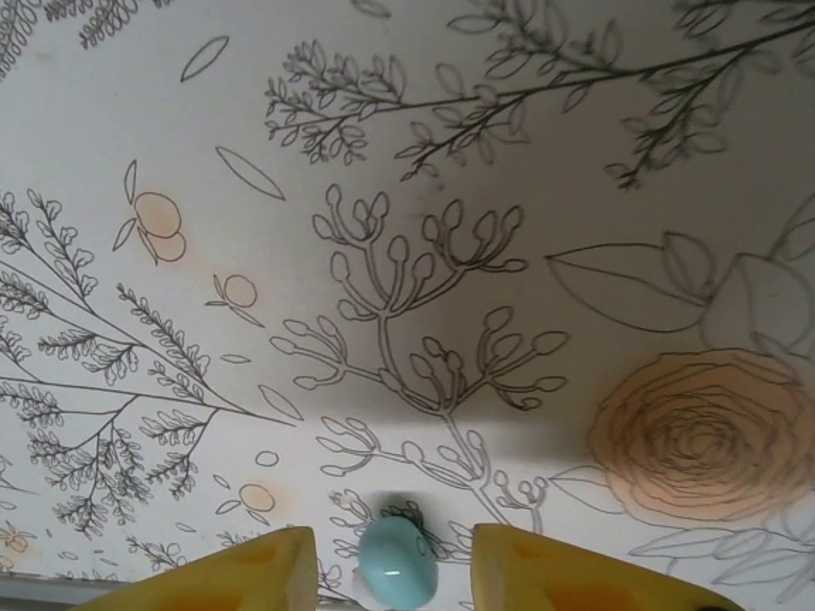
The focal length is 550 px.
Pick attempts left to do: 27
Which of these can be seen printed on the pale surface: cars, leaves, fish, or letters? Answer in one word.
Leaves

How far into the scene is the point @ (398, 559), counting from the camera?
11.6 centimetres

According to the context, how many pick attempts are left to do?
27 pick attempts

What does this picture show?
A smooth, rounded teal object sits between two yellow gripper fingers on a pale surface printed with line-drawn plants and orange flowers.

